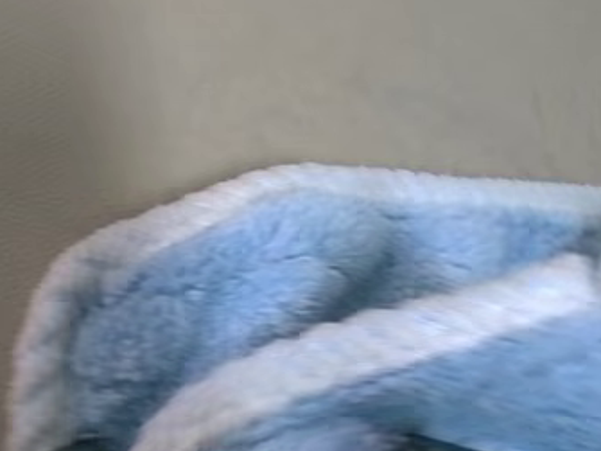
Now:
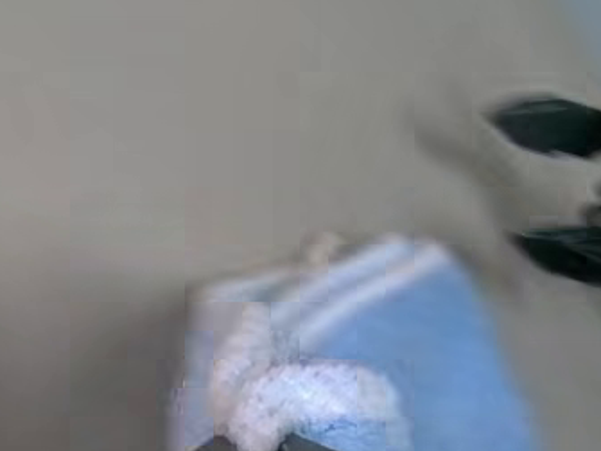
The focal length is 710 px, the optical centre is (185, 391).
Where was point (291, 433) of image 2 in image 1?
moved
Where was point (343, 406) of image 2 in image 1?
moved
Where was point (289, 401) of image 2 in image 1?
moved
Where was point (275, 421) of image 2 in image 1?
moved
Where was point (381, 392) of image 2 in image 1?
moved
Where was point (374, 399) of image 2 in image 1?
moved
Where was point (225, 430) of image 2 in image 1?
moved
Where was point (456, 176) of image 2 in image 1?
out of view
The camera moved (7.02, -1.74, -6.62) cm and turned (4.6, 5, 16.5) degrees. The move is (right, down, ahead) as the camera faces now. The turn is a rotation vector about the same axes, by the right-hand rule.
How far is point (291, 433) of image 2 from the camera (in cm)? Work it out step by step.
Match in image 1: it moved, so can't triangulate
Depth by eye ≈ 9.1 cm
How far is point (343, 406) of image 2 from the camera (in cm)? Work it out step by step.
Match in image 1: it moved, so can't triangulate
Depth by eye ≈ 9.7 cm
